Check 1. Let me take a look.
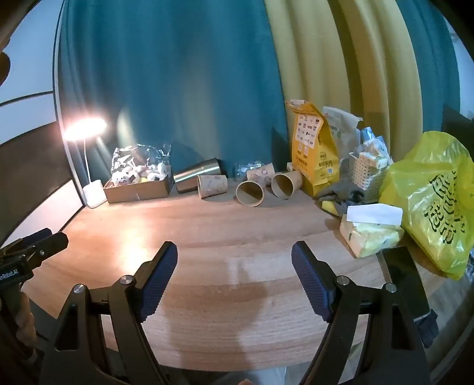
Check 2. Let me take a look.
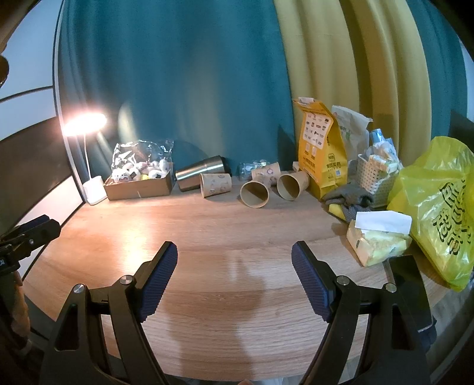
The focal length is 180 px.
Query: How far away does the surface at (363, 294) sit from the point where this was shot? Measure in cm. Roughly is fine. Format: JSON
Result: {"answer_cm": 6}
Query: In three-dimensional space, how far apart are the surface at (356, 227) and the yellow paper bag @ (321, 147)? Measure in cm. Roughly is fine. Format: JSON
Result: {"answer_cm": 21}
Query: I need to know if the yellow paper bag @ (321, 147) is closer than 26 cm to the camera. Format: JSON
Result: {"answer": false}
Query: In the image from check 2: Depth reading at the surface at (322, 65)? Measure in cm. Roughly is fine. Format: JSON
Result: {"answer_cm": 42}
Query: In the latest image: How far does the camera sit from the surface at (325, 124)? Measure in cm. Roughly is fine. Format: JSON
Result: {"answer_cm": 37}
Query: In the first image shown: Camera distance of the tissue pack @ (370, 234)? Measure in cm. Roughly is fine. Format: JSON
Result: {"answer_cm": 26}
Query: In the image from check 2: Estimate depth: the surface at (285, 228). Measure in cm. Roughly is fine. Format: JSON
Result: {"answer_cm": 38}
